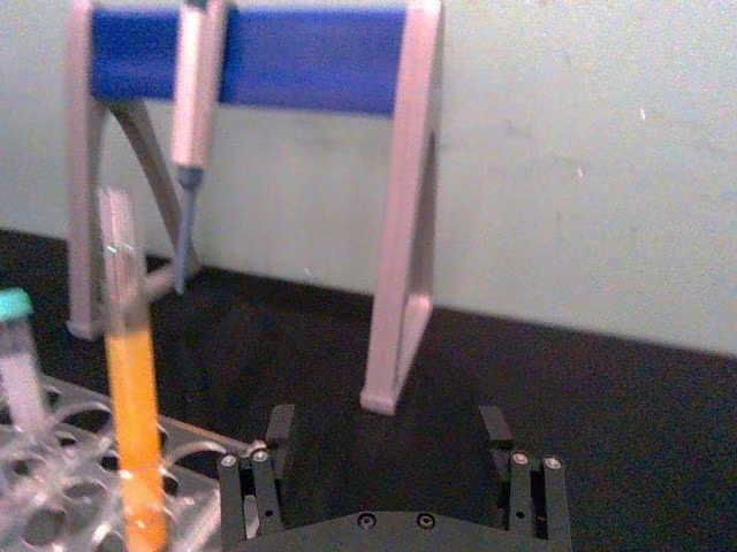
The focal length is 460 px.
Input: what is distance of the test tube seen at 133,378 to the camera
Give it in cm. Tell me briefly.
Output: Somewhere near 20.0 cm.
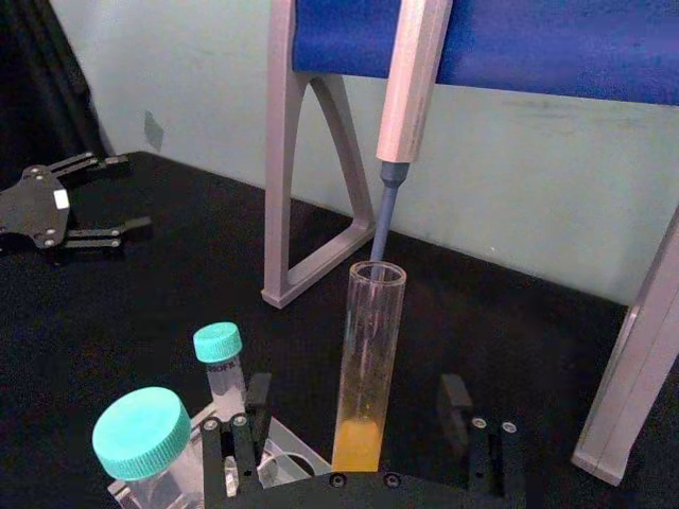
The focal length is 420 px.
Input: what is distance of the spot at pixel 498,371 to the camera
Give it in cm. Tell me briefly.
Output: Somewhere near 31.7 cm.
